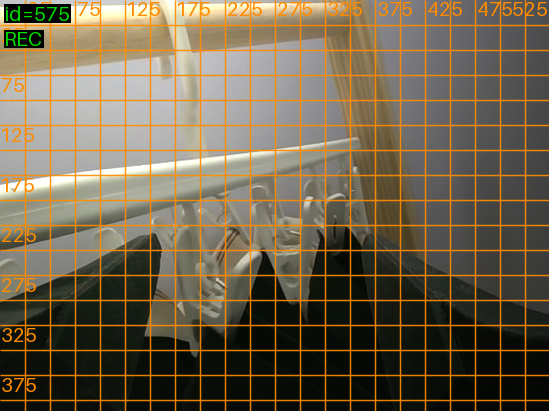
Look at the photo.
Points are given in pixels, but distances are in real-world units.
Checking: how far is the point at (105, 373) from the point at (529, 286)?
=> Roughly 572 mm.
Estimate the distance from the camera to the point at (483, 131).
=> Roughly 517 mm.
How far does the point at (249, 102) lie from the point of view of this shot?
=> Roughly 491 mm.
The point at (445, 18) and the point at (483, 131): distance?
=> Roughly 150 mm.
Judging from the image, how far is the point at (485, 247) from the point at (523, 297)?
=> Roughly 79 mm.
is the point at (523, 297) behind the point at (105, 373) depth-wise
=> Yes.
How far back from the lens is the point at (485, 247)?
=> Roughly 567 mm.
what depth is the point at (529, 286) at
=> Roughly 532 mm.
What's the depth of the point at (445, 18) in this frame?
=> Roughly 509 mm.
